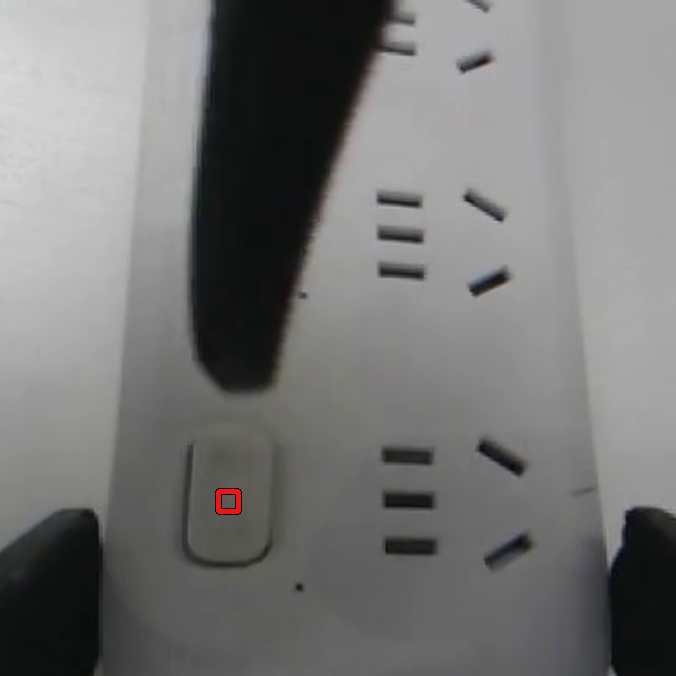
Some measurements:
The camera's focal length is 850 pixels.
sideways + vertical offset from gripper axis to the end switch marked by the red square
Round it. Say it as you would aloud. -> two centimetres to the left and two centimetres up
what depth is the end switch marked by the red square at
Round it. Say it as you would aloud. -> twelve centimetres
